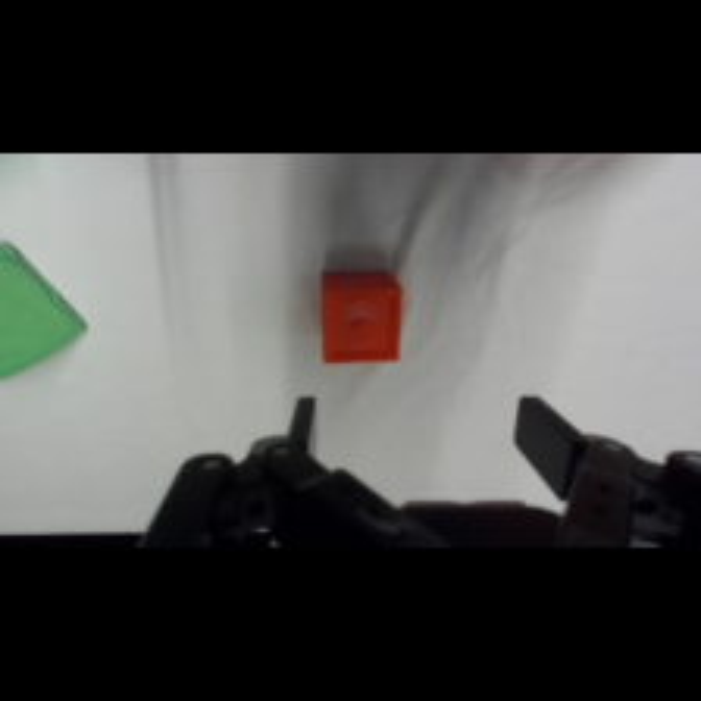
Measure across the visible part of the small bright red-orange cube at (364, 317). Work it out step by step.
Physical span ~ 5.3 cm
Opposite edges: (323, 317), (399, 317)
Apparent span = 399 - 323 = 76 px
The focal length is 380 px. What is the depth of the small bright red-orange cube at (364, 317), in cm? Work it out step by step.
Depth = focal length * physical span / apparent span = 380 * 5.3 / 76 = 26.5 cm
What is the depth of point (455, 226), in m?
0.294
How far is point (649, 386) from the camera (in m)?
0.361
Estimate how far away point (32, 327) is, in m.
0.288
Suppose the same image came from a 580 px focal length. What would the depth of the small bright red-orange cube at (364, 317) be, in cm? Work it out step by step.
Depth = focal length * physical span / apparent span = 580 * 5.3 / 76 = 40.4 cm
